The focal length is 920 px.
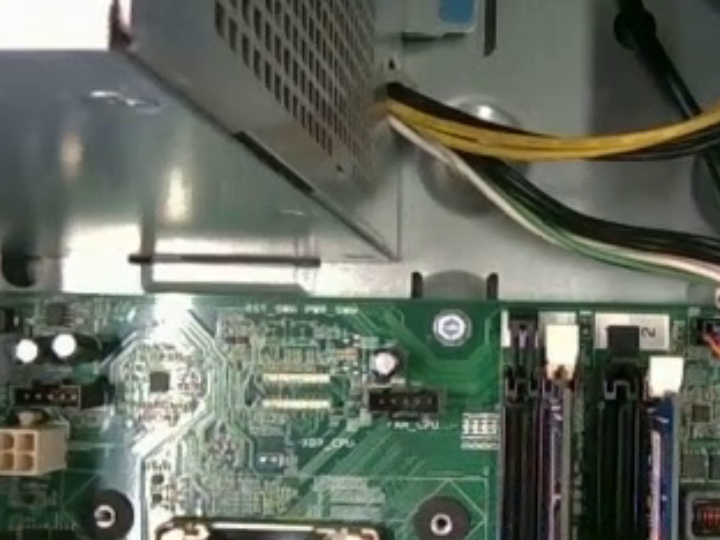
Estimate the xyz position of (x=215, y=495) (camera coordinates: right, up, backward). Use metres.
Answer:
(-0.031, -0.050, -0.206)

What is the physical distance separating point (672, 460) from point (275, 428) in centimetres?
8.7

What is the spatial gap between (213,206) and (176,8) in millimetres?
66

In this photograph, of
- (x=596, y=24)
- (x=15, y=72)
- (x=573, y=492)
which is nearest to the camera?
(x=15, y=72)

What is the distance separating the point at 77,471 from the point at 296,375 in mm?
54

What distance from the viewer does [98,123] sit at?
0.290 feet

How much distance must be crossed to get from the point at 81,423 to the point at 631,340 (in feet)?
0.402

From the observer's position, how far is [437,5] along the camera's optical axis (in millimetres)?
219

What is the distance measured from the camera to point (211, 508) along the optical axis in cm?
20.5

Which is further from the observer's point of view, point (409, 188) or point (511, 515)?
point (409, 188)

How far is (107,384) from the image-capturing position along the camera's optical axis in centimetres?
21.2

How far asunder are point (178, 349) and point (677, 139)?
116mm

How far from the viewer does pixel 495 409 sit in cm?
19.7

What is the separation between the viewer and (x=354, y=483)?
0.659 feet

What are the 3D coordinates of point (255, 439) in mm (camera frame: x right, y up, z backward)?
(-23, -38, -205)

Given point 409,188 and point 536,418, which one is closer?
point 536,418

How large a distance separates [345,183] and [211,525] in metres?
0.092

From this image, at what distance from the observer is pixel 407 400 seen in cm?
19.9

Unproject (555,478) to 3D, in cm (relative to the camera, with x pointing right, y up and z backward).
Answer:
(4.1, -4.4, -18.8)

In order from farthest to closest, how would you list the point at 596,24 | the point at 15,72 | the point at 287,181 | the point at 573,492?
the point at 596,24
the point at 573,492
the point at 287,181
the point at 15,72

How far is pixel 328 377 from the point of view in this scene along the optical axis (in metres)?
0.204

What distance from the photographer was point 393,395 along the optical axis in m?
0.200

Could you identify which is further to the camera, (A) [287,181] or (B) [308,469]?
(B) [308,469]
